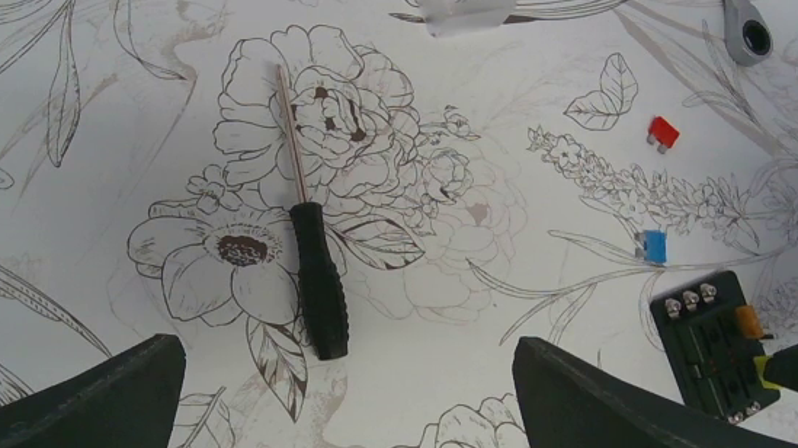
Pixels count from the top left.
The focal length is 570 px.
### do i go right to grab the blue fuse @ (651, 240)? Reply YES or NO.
YES.

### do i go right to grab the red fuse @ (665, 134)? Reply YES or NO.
YES.

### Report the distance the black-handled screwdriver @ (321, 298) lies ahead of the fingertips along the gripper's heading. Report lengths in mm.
78 mm.

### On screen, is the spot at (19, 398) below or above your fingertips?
Below.

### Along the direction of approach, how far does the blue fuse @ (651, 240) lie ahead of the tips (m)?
0.154 m.

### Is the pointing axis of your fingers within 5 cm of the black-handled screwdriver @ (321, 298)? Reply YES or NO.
NO.

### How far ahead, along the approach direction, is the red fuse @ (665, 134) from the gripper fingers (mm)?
216 mm.

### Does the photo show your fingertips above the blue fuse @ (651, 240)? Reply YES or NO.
NO.

